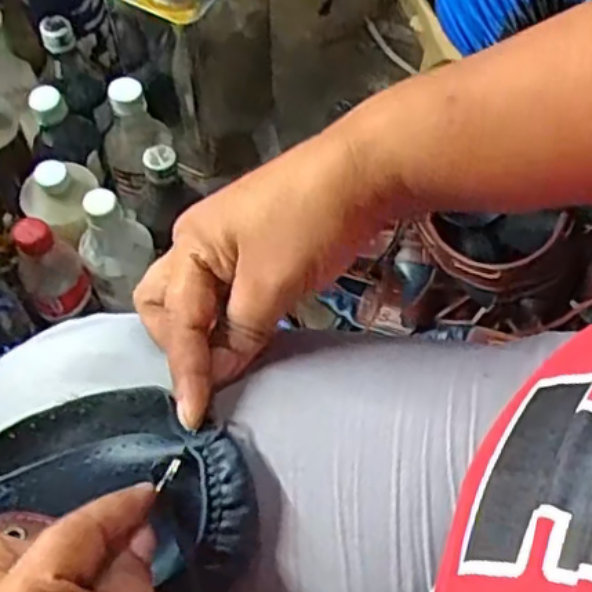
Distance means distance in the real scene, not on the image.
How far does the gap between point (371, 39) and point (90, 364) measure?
0.83 m

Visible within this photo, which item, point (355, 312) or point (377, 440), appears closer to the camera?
point (377, 440)

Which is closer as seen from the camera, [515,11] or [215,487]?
[215,487]

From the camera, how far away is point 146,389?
0.34 metres

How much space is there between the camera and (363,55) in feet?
3.50

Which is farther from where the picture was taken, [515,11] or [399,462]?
[515,11]

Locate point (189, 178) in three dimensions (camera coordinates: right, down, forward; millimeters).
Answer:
(-120, -133, 919)

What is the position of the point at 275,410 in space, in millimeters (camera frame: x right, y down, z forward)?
(-9, 48, 332)

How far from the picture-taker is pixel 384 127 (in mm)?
319

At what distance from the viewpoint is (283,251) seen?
317mm

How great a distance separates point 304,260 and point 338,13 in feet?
2.79

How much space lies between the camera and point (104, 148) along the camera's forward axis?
81.9 centimetres

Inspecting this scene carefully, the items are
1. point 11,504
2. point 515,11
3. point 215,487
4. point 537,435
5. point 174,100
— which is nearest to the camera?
point 537,435

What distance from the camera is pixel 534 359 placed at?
1.158ft

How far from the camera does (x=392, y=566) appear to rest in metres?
0.32

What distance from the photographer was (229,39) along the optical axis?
96.4cm

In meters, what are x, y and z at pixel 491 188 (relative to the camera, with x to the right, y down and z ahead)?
(0.080, -0.044, 0.320)

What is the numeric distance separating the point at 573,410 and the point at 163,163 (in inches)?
22.03

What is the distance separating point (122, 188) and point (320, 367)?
1.786 ft

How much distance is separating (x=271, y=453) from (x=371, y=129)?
13.9 cm

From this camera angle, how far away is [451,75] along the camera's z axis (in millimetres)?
316

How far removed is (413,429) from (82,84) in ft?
2.18

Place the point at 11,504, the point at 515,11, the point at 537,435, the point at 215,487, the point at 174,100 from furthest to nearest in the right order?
the point at 174,100, the point at 515,11, the point at 11,504, the point at 215,487, the point at 537,435
